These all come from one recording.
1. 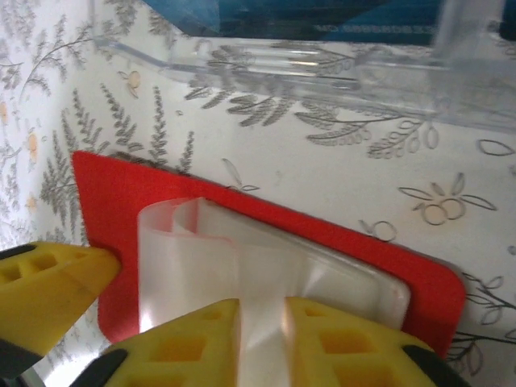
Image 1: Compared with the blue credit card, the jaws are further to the left in the image.
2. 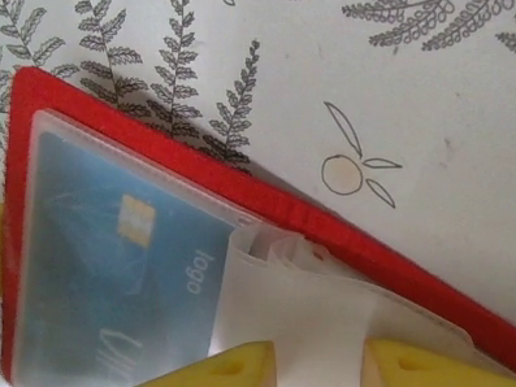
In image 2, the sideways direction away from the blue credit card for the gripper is right.
